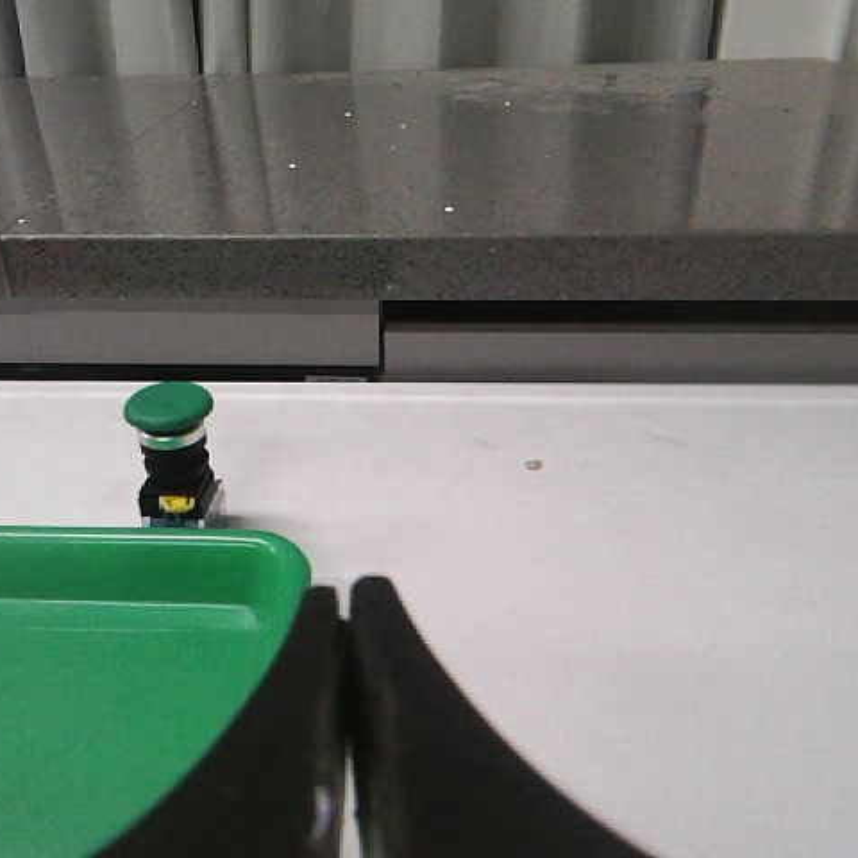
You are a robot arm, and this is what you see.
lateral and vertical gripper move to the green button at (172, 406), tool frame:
Left by 7.7 cm, then down by 6.1 cm
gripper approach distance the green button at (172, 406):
25.5 cm
